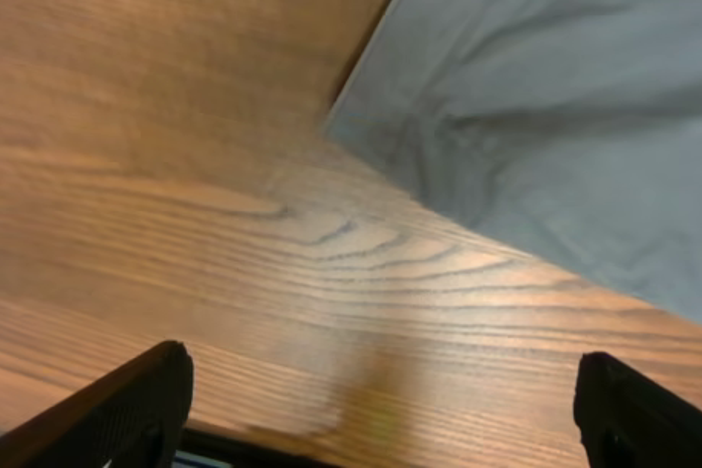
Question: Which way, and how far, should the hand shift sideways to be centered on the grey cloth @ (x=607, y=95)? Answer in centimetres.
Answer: Should be 10.8 cm right.

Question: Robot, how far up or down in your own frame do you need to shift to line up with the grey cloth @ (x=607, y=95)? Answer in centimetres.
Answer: Estimate: 0.9 cm up.

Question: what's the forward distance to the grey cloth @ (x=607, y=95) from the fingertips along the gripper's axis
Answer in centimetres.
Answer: About 16.7 cm along the axis.

